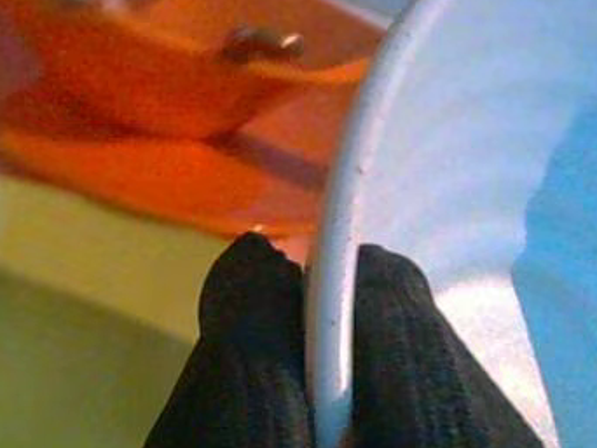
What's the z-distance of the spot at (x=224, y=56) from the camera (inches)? 9.2 in
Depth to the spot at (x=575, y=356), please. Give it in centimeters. 16.0 cm
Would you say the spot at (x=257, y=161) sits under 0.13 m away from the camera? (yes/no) No
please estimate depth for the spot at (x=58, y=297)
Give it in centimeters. 20.0 cm
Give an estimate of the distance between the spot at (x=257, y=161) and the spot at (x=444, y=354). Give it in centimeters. 25.6 cm
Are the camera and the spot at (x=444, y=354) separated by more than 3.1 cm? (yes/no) Yes
